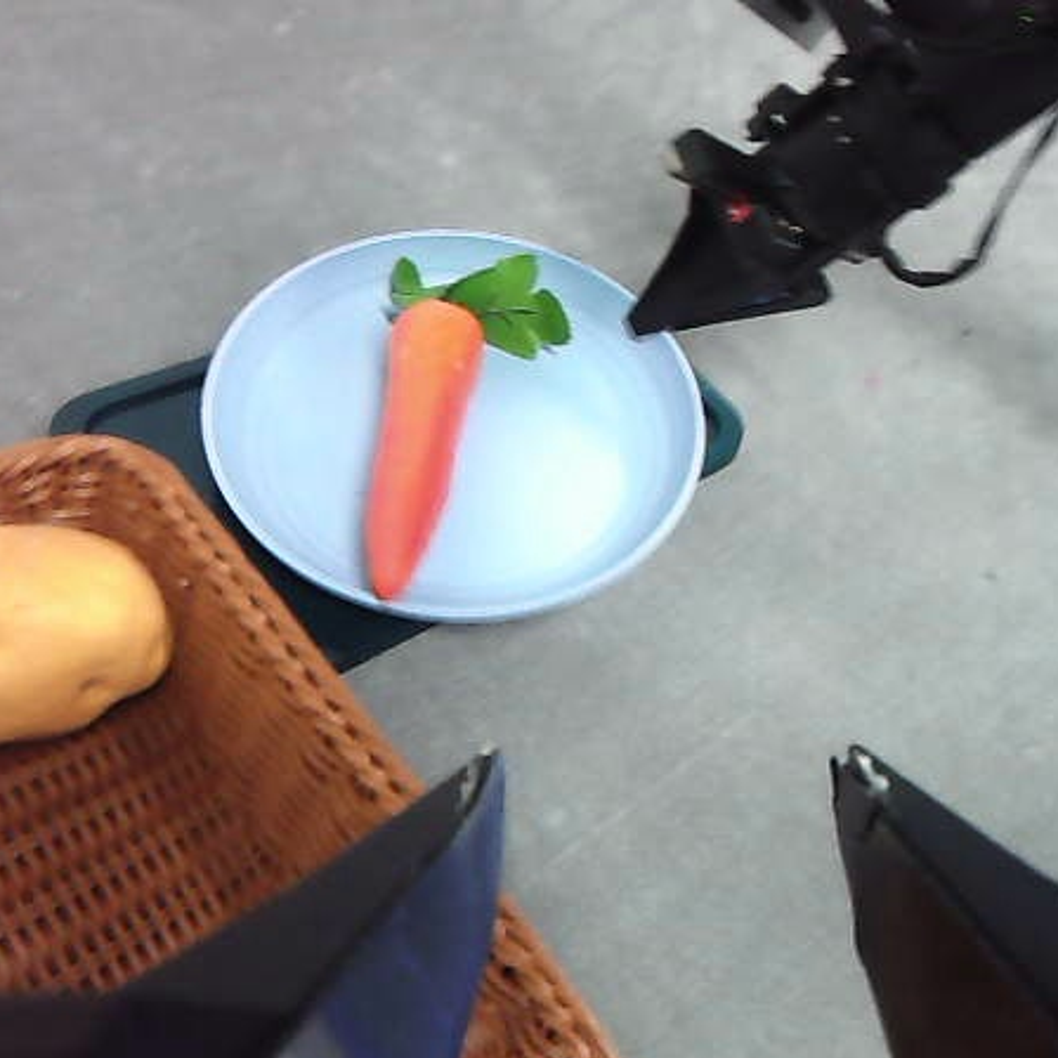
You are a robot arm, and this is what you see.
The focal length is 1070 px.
Query: In a depth image where larger numbers mean farther from the camera, which would have the larger value, the carrot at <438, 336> or the yellow potato?
Result: the carrot
Query: If both were the same real size, which would look smaller in the photo: the yellow potato or the carrot?
Result: the carrot
Query: If you stood facing the lens, would the carrot be on your right compared to the yellow potato?
Result: no
Query: If the yellow potato is tapped gently on its right side as the camera sees it, so it shifts a bit, are the carrot and the yellow potato closer together or further apart afterwards?
Result: further apart
Query: Suppose a robot must pull the wicker basket at <72, 860>, not push it, so it ends up further off-centre in the image. Which side of the wicker basket at <72, 860> should the gripper hold, left or right?
Result: left
